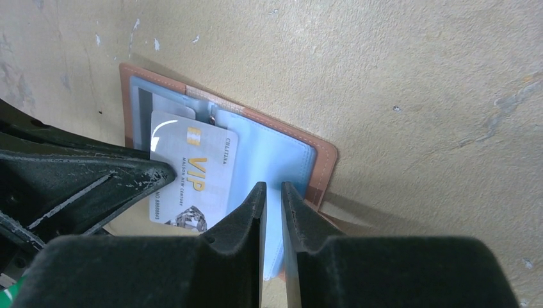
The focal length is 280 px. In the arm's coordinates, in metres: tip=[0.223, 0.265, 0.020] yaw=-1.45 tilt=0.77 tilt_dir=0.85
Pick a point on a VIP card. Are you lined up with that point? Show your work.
VIP card: at (192, 173)
Going straight down, the gripper lands at: (279, 182)
Error right in the image ≈ -0.061 m
Error up in the image ≈ -0.005 m (measured parallel to the ground, though from here the point appears above the landing spot)
Image right, in the arm's axes = (cos(yaw), sin(yaw)) = (cos(-1.45), sin(-1.45)) = (0.121, -0.993)
Image up, in the arm's axes = (-sin(yaw), cos(yaw)) = (0.993, 0.121)
Move = error right × image right + error up × image up = -0.061 × (0.121, -0.993) + (-0.005) × (0.993, 0.121) = (-0.012, 0.060) m
Goal = tip + move = (0.223, 0.265) + (-0.012, 0.060) = (0.211, 0.325) m
Length of the move = √((-0.012)² + 0.060²) = 0.061 m
Lined up (within 0.02 m)? 0.061 ≥ 0.02, so no
